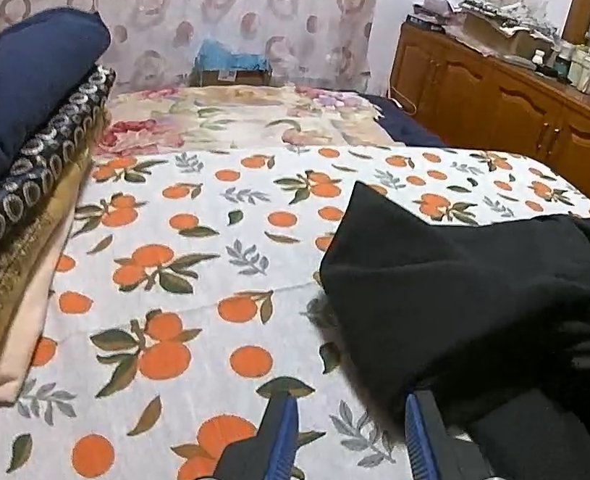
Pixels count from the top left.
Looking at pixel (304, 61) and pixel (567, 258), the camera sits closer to pixel (567, 258).
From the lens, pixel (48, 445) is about 6in away.
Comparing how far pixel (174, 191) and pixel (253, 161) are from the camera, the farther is pixel (253, 161).
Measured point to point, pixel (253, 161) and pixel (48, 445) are 12in apart.
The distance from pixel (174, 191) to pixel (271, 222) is 3in.
